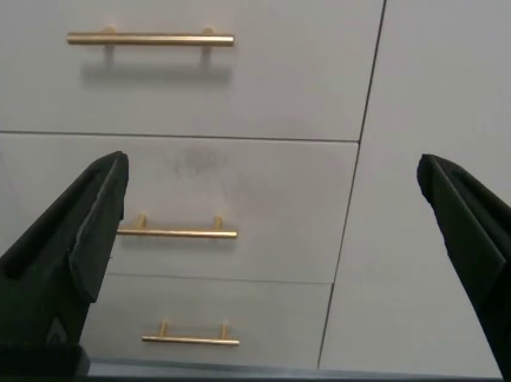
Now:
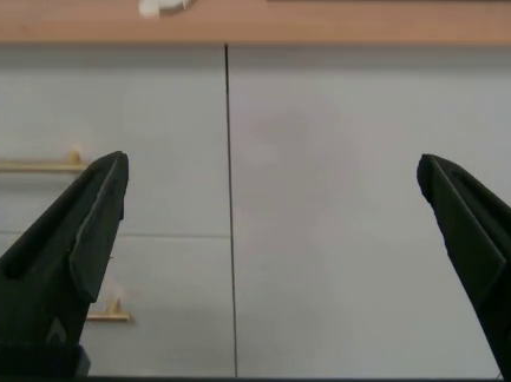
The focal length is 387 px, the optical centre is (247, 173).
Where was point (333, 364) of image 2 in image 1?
[417, 316]
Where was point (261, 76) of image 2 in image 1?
out of view
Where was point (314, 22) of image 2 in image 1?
out of view
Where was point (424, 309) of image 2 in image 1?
out of view
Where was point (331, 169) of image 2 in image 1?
[468, 72]
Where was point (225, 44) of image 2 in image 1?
out of view
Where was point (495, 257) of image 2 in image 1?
on the gripper
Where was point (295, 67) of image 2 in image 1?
out of view
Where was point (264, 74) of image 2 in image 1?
out of view
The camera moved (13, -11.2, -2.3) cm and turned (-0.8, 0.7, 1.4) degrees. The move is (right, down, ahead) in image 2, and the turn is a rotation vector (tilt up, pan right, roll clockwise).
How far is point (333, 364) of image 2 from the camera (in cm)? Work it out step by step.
Match in image 1: (417, 316)
Lens distortion: small
Corrected for the turn = (417, 316) rotated by (0.8, -0.7, -1.4) degrees = (414, 305)
Disparity in x = 414 - 333 = 81 px
Pixels from centre = 414 - 247 = 167 px
Depth = (focal length · move right - pixels from centre · move ahead) / disparity = (387 · 13 - 167 · (-2.3)) / 81 = (5031 - (-384.1)) / 81 = 5415.1 / 81 = 66.9 cm
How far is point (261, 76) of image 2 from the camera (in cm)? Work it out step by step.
Match in image 1: out of view, so can't triangulate
Estimated depth ≈ 35.7 cm
